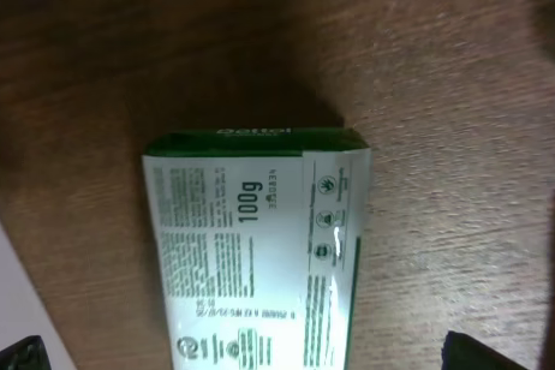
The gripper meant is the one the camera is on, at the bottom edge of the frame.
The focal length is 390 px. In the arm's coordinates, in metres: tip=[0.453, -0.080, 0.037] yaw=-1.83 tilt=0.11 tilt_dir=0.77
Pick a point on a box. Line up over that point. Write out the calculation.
Box: at (258, 190)
Where the gripper would land: (240, 316)
Gap right in the picture ≈ 0.004 m
Gap up in the picture ≈ 0.038 m
Picture right, in the arm's axes = (cos(yaw), sin(yaw)) = (cos(-1.83), sin(-1.83)) = (-0.256, -0.967)
Picture up, in the arm's axes = (-sin(yaw), cos(yaw)) = (0.967, -0.256)
Move = gap right * picture right + gap up * picture up = 0.004 * (-0.256, -0.967) + 0.038 * (0.967, -0.256) = (0.036, -0.014) m
Target = tip + move = (0.453, -0.080) + (0.036, -0.014) = (0.489, -0.094) m
Length of the move = sqrt(0.036^2 + (-0.014)^2) = 0.039 m
Lined up to begin with (within 0.02 m)? 0.039 >= 0.02, so no
